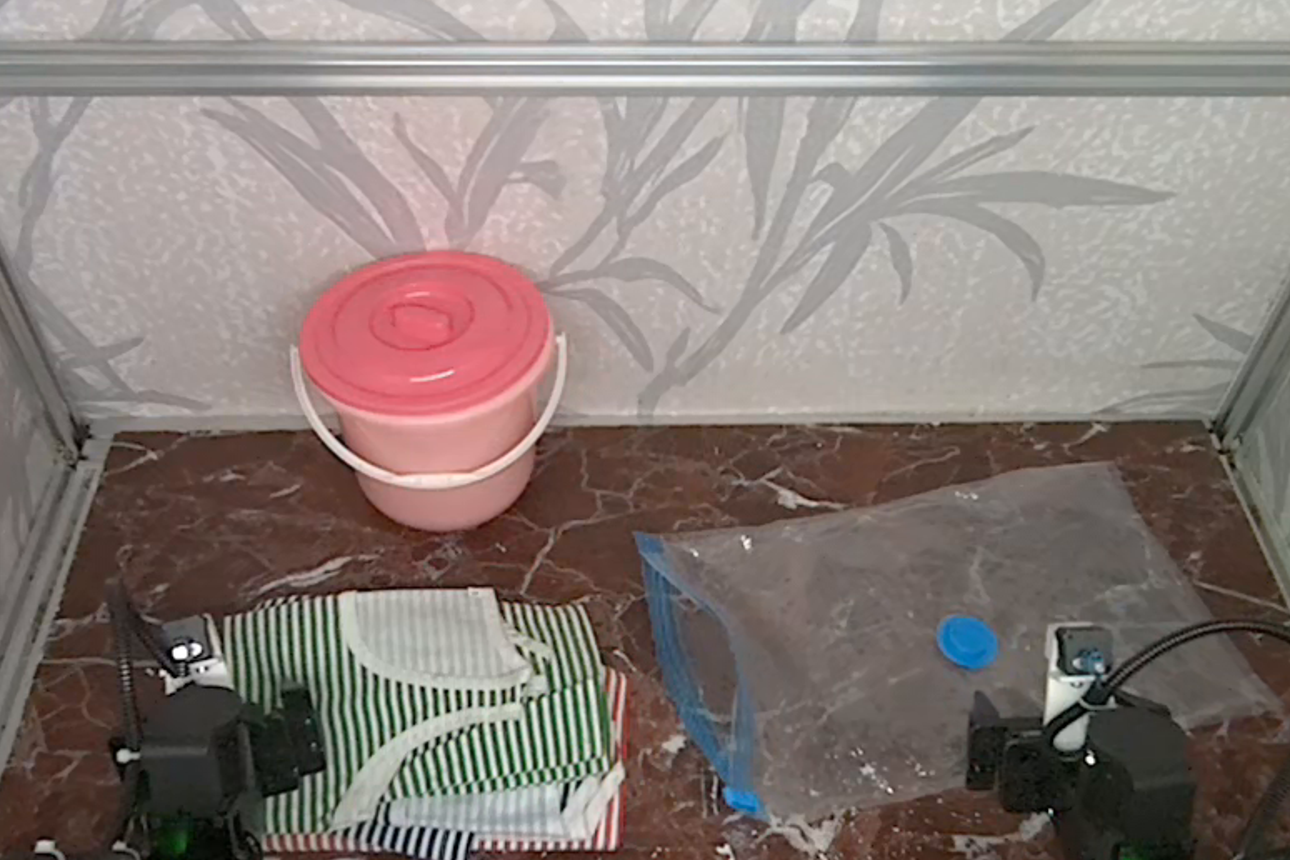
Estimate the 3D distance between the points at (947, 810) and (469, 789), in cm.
37.5
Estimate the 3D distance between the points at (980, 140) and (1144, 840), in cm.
59.9
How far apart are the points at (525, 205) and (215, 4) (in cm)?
29.5
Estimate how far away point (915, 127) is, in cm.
102.7
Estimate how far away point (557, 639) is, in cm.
100.8
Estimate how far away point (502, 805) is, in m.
0.933
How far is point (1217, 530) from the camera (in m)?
1.153
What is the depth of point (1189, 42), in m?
0.969
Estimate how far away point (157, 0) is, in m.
0.937
